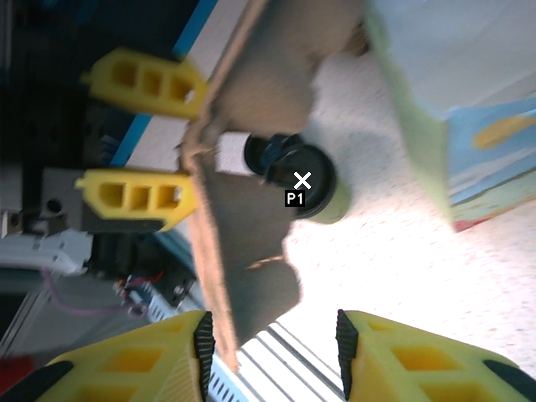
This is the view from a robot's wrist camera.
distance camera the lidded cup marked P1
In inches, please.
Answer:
Approx. 14.1 inches.
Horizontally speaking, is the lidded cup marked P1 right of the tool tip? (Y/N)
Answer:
Y.
